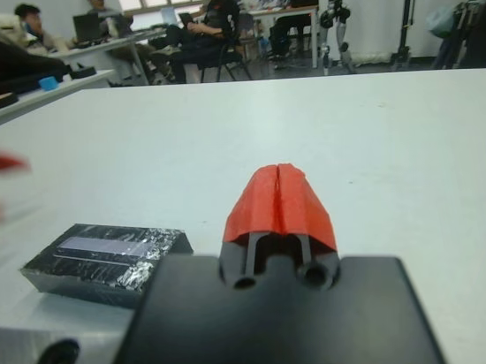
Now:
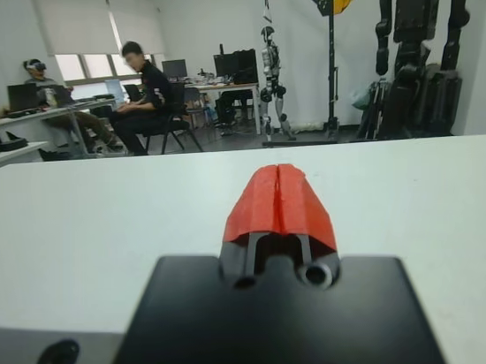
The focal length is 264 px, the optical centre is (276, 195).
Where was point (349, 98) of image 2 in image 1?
[427, 23]
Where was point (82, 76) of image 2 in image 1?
[139, 5]
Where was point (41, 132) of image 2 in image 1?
[107, 64]
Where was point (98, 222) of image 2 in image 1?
[161, 142]
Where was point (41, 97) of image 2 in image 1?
[104, 29]
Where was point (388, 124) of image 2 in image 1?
[472, 56]
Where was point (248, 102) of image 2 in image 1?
[305, 29]
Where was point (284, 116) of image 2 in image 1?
[345, 45]
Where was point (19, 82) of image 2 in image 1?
[83, 12]
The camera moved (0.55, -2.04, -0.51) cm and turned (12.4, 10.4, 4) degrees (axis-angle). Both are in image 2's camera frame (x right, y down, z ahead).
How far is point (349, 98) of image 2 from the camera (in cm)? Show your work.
Same point in image 1: (427, 23)
Lens distortion: small
With the camera's turn undone = (427, 23) rotated by (-12.4, -10.4, -4) degrees = (349, 98)
Disparity in x = 349 - 349 = 0 px, too small to triangulate
Estimated depth ≈ 309.9 cm
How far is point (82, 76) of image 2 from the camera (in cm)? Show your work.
Same point in image 1: (139, 5)
Lens distortion: small
With the camera's turn undone = (139, 5) rotated by (-12.4, -10.4, -4) degrees = (82, 76)
Disparity in x = 82 - 82 = 0 px, too small to triangulate
Estimated depth ≈ 362.4 cm
